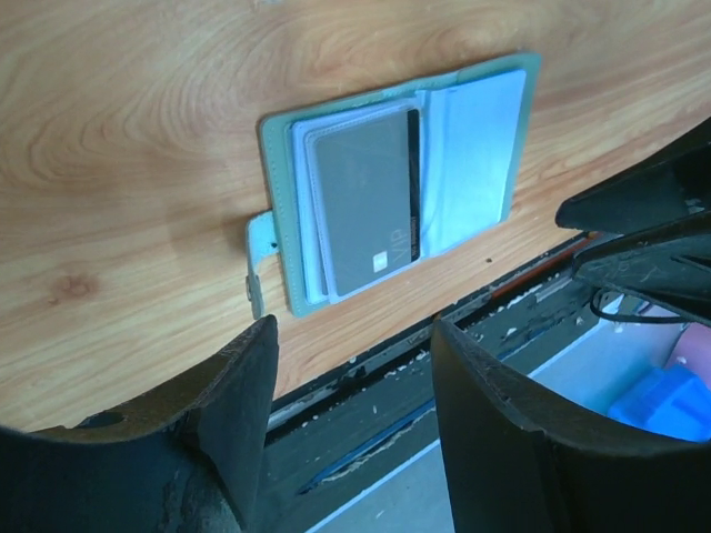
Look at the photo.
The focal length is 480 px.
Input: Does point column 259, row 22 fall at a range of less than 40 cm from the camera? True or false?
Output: true
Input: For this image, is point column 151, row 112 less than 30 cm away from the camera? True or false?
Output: true
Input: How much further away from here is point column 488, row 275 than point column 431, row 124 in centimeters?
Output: 11.4 cm
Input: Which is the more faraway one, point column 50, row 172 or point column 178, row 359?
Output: point column 178, row 359
